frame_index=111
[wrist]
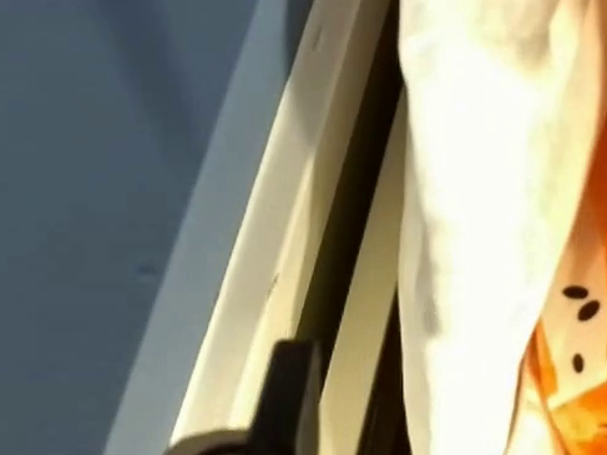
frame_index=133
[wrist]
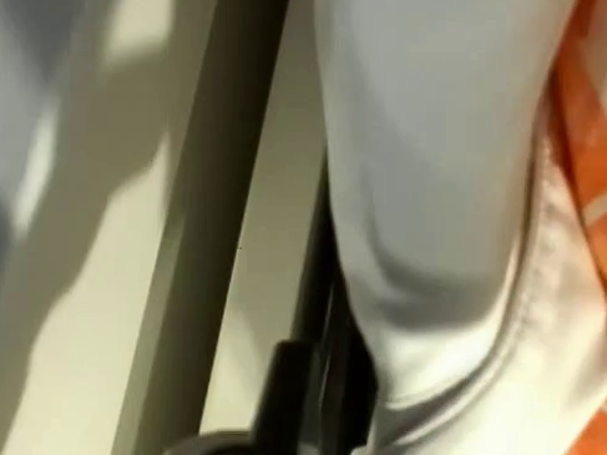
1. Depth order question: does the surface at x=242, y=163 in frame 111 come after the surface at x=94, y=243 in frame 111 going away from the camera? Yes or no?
Yes.
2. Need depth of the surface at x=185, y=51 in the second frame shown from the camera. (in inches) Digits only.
8.5
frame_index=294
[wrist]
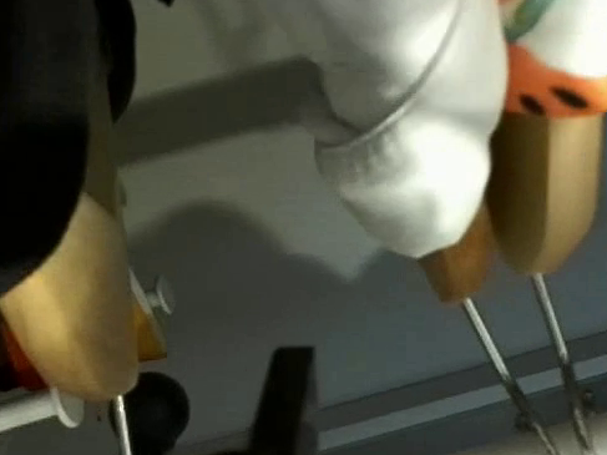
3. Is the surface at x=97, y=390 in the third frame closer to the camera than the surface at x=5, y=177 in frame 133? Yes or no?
No.
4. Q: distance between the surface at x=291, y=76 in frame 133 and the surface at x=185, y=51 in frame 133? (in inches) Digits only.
1.5
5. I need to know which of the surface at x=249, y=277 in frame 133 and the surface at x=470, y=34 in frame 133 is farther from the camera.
surface at x=249, y=277 in frame 133
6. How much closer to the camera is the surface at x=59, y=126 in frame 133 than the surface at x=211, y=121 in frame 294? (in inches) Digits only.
12.6
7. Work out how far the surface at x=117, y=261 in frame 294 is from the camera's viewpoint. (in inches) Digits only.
10.6
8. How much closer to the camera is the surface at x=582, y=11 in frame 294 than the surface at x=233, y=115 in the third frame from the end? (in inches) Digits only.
2.5
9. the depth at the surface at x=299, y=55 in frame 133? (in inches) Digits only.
9.8
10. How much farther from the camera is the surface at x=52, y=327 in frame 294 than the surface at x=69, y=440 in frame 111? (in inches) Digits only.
2.5
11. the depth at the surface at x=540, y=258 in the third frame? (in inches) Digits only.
7.7
